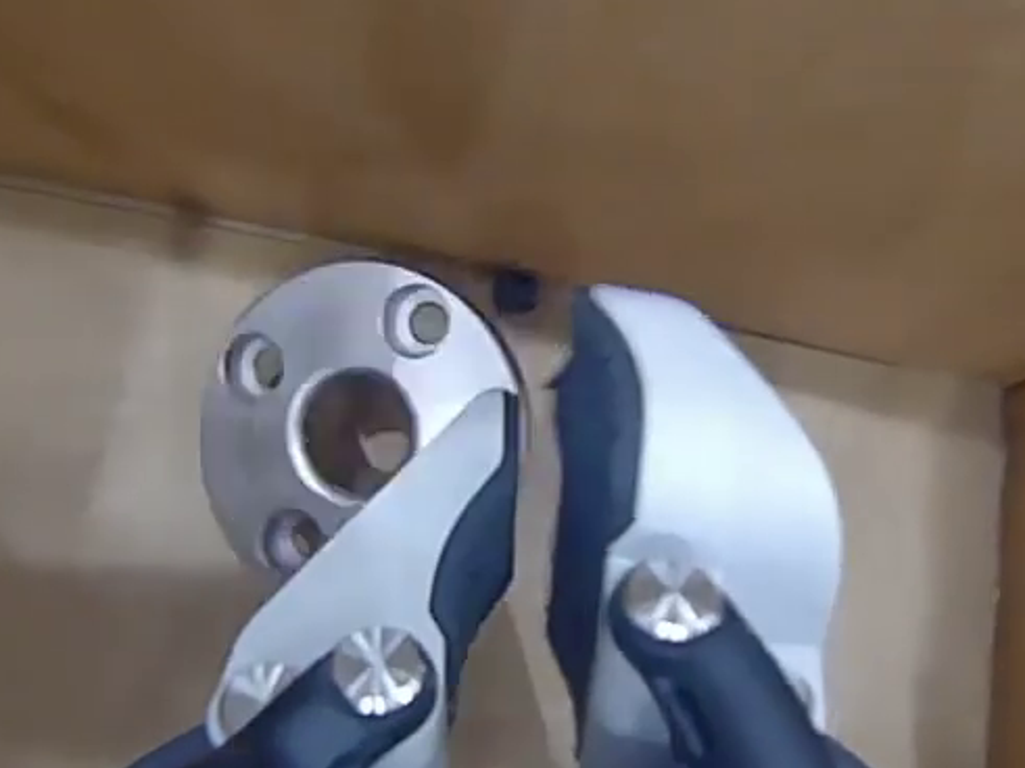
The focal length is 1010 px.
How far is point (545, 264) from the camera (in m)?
0.187
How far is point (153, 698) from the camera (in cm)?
17.6
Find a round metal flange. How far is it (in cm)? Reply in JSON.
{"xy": [343, 368], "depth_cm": 15.0}
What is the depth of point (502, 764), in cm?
18.1
